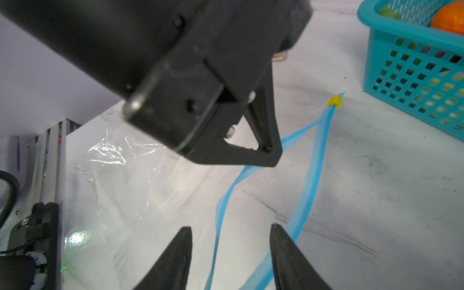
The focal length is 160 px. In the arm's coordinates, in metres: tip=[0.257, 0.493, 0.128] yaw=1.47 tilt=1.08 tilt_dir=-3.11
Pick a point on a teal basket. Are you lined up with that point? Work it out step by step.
Teal basket: at (414, 63)
Going straight down, the gripper lands at: (250, 245)
Error right in the image ≈ 0.188 m
Error up in the image ≈ 0.140 m
Image right, in the arm's axes = (cos(yaw), sin(yaw)) = (cos(1.47), sin(1.47)) = (0.101, 0.995)
Image up, in the arm's axes = (-sin(yaw), cos(yaw)) = (-0.995, 0.101)
Move = error right × image right + error up × image up = 0.188 × (0.101, 0.995) + 0.140 × (-0.995, 0.101) = (-0.120, 0.201) m
New position = tip + move = (0.257, 0.493) + (-0.120, 0.201) = (0.137, 0.694) m
Length of the move = √((-0.120)² + 0.201²) = 0.234 m
Lined up (within 0.02 m)? 0.234 ≥ 0.02, so no
